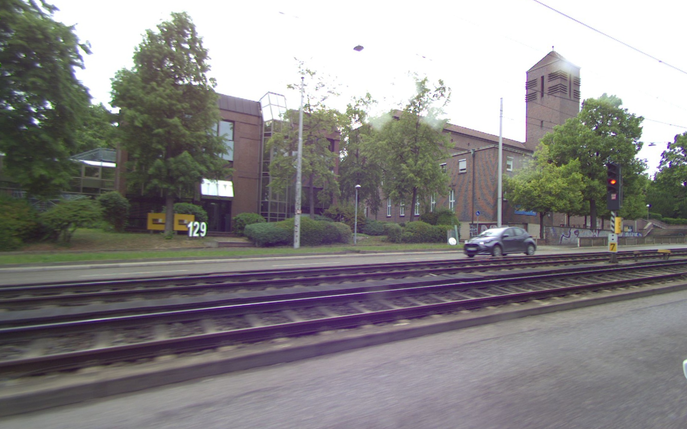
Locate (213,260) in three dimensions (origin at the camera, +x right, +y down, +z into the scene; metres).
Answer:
(-5.66, 1.92, 15.90)

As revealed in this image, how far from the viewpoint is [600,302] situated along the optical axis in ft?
21.4

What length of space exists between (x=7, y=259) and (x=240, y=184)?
17634mm

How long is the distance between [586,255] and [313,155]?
1615 cm

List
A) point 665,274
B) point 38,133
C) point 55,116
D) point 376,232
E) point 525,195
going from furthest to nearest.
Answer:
point 525,195 → point 376,232 → point 55,116 → point 38,133 → point 665,274

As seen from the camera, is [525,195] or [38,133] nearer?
[38,133]

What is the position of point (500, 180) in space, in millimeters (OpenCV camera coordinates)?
(15847, -3264, 36329)

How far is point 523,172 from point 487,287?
97.7 feet

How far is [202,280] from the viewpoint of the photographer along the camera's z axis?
29.3 ft

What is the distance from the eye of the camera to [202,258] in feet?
52.9

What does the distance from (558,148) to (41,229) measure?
1843 inches

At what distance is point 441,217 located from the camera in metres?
31.6

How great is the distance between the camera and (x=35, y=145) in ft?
60.8

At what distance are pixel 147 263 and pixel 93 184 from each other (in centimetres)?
2123

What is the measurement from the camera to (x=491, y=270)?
10.1m

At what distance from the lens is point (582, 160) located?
130 feet

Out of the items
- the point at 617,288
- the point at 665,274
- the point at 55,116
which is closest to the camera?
the point at 617,288

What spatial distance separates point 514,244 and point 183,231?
834 inches

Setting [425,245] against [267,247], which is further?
[425,245]

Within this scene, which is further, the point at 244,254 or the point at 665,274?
the point at 244,254

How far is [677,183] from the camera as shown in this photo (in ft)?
220

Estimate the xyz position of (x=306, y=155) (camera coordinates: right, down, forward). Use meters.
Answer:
(-2.47, -3.69, 23.93)

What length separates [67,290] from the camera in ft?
25.0
